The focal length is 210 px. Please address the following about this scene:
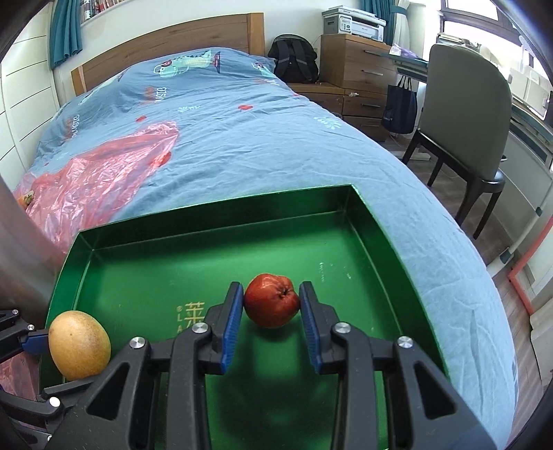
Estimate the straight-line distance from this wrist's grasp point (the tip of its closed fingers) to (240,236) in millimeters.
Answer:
74

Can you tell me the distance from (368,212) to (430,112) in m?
0.842

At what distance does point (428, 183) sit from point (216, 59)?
58.22 inches

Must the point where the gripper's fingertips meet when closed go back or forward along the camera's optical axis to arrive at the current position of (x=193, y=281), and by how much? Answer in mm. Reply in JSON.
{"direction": "forward", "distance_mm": 32}

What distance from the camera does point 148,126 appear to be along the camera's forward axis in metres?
0.455

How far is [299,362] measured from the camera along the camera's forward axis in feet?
0.383

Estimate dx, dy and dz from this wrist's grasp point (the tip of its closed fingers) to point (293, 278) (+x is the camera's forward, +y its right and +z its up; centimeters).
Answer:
(3.0, 1.7, 0.1)

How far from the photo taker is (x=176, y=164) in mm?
285

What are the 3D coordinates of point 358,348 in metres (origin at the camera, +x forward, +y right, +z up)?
(0.062, 0.031, -0.041)

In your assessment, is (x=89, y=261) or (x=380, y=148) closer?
(x=89, y=261)

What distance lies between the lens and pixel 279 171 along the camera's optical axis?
9.95 inches

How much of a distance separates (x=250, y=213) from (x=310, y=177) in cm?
9.5

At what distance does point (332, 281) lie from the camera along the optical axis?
15.5cm

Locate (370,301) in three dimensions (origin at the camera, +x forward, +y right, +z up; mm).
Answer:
(141, 75, -52)

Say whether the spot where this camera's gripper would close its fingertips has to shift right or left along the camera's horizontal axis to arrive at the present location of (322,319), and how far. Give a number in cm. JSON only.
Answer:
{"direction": "right", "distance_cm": 2.1}

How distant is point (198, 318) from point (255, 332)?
1.69 inches

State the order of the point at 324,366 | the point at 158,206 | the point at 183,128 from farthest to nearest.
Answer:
1. the point at 183,128
2. the point at 158,206
3. the point at 324,366

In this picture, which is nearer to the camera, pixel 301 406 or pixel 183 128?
pixel 301 406

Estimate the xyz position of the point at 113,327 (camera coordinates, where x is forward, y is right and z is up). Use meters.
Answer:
(0.130, -0.131, -0.080)

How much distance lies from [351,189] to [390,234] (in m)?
0.056

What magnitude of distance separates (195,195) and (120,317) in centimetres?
15.3

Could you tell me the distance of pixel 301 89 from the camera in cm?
112.1

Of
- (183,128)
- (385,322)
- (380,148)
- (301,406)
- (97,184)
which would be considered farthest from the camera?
(183,128)

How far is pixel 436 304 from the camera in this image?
124mm

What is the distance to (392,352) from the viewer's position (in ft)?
0.206

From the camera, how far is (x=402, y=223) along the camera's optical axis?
0.183 meters

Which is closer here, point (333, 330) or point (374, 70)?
point (333, 330)
